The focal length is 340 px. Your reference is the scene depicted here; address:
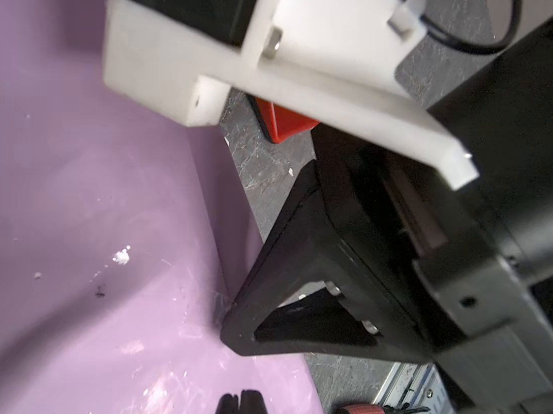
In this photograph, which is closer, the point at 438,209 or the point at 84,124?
the point at 438,209

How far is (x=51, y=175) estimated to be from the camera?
0.097m

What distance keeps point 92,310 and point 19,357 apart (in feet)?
0.076

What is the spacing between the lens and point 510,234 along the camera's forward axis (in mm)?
90

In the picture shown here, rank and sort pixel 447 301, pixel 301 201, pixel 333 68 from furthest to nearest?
1. pixel 301 201
2. pixel 333 68
3. pixel 447 301

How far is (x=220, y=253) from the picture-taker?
5.74 inches

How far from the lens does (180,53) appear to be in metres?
0.075

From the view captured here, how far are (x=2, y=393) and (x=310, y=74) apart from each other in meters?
0.121

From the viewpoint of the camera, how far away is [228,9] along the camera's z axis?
0.070 meters

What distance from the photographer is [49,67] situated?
92 mm

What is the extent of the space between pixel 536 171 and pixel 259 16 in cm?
7.2

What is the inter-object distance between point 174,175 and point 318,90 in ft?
0.227

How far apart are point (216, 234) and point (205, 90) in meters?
0.073

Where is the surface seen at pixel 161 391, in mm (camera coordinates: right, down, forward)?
(-46, 68, 128)

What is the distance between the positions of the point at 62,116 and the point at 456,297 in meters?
0.110

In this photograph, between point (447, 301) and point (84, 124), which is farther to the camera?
point (84, 124)

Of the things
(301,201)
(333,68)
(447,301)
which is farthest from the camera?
(301,201)

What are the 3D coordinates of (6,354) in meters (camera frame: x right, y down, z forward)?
(-0.081, 0.041, 0.092)

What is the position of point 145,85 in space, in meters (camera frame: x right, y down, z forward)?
(-0.031, -0.027, 0.079)

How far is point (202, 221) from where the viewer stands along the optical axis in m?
0.136

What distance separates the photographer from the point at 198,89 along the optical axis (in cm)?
7.9

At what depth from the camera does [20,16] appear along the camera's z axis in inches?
3.38

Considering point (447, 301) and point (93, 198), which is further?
point (93, 198)
